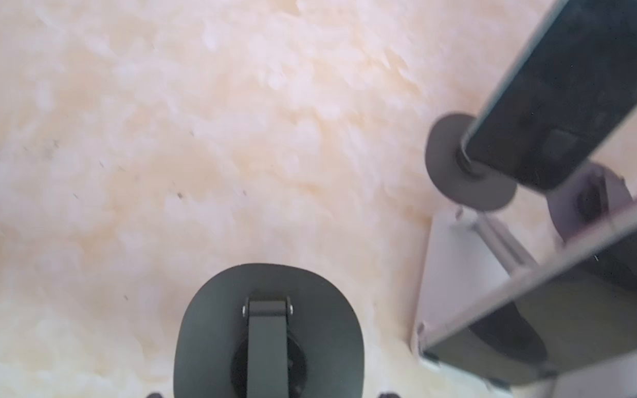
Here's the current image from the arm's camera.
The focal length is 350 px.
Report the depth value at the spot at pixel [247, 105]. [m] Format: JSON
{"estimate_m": 0.277}
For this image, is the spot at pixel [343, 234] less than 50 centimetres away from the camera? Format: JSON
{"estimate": true}
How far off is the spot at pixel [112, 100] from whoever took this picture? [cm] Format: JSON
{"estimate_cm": 24.8}
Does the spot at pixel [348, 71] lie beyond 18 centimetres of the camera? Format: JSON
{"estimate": true}
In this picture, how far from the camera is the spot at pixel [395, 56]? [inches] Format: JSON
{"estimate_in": 13.1}
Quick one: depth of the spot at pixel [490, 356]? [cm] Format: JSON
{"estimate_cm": 21.5}
